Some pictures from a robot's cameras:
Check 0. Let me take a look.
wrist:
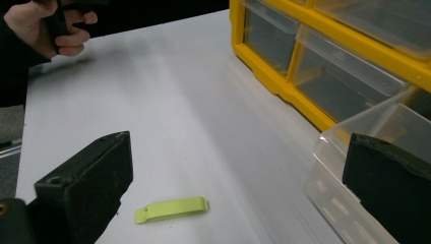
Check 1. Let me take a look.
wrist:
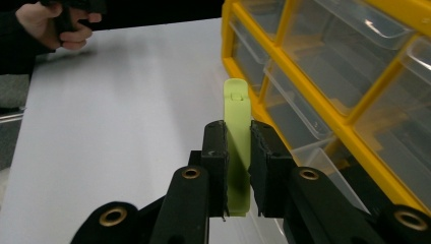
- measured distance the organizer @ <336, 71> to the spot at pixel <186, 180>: 18 centimetres
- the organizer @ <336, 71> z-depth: 19 centimetres
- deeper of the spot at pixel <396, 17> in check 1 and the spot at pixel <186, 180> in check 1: the spot at pixel <396, 17> in check 1
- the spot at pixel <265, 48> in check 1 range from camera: 27 centimetres
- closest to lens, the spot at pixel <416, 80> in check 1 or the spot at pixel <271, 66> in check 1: the spot at pixel <416, 80> in check 1
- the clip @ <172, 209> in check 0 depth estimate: 21 centimetres
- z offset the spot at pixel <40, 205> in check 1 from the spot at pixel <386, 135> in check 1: 9 centimetres
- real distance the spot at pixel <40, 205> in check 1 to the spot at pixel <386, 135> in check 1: 34 centimetres
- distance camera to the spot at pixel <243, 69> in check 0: 36 centimetres
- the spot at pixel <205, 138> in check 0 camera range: 27 centimetres
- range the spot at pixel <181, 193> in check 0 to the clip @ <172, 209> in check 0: 2 centimetres
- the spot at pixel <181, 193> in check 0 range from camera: 22 centimetres
